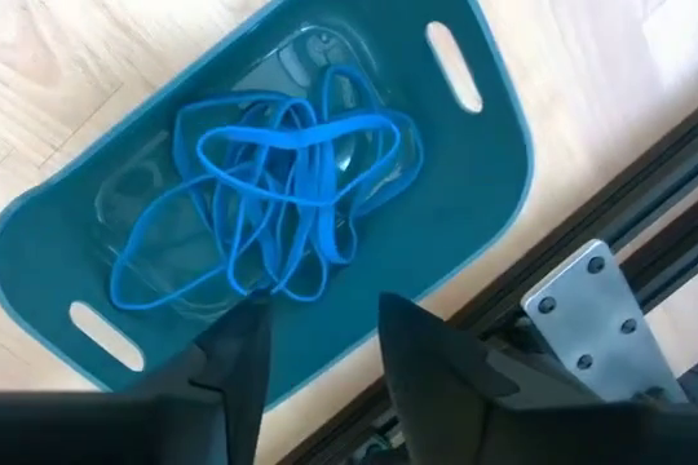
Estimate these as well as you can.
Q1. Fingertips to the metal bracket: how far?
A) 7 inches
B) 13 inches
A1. A)

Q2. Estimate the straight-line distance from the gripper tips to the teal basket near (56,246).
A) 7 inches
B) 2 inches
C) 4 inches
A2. C)

